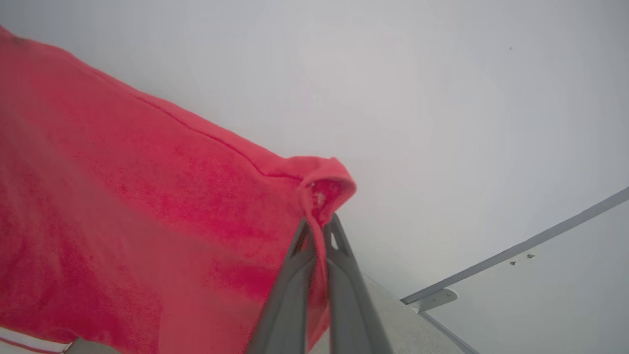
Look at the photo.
please estimate depth for the spot at pixel (464, 67)
(in metres)

0.301 metres or so.

Which is nearer to us in this shot, the spot at pixel (416, 57) or the spot at pixel (177, 53)?

the spot at pixel (416, 57)

How far does the camera sit from the spot at pixel (315, 114) in metres?

Roughly 0.440 metres.

i need the depth for the spot at pixel (581, 289)
(in metres)

Somewhere near 0.457 metres.

What's the distance from my viewpoint to the spot at pixel (550, 204) in metres?

Its depth is about 0.342 metres.

quick q: the spot at pixel (533, 103) under 0.15 metres from the cam?

no

How far is the spot at pixel (550, 204) away from the spot at pixel (416, 57) in metres?

My estimate is 0.290 metres.

